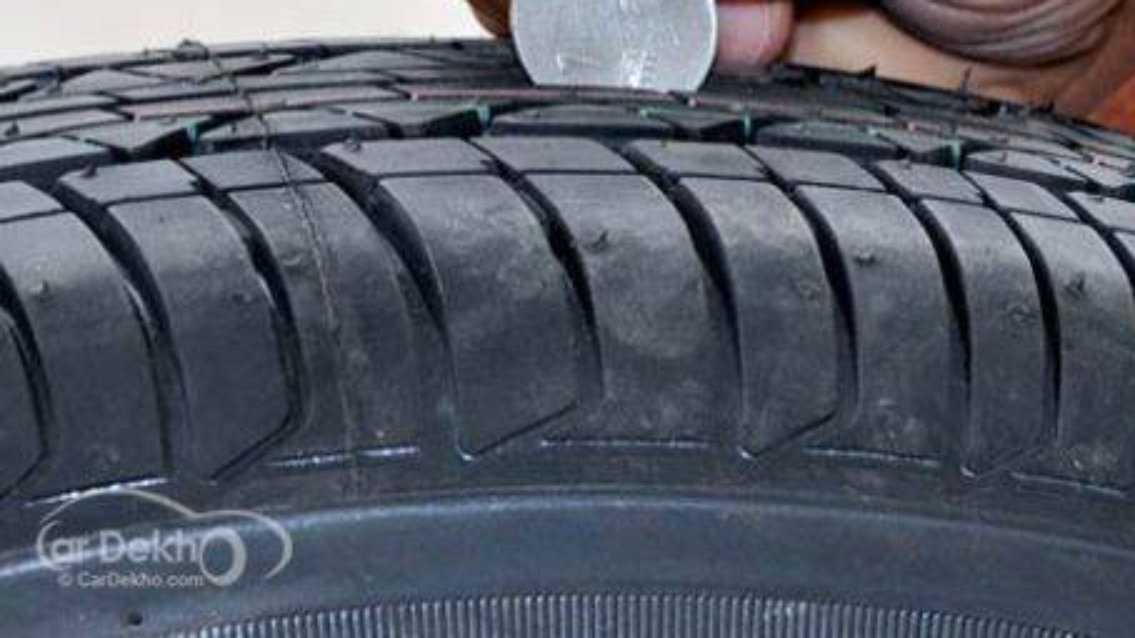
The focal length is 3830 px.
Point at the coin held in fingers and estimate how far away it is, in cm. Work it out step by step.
Pixel: (613, 21)
Edge pixels: (513, 6), (716, 36)
Size in the image = √((716 − 513)² + (36 − 6)²) = 205 px
True size ≈ 2.5 cm
Distance from the camera = focal length × true size ÷ size in the image = 3830 × 2.5 ÷ 205 = 46.7 cm
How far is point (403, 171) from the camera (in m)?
0.40
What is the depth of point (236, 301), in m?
0.37
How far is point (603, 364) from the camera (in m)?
0.37
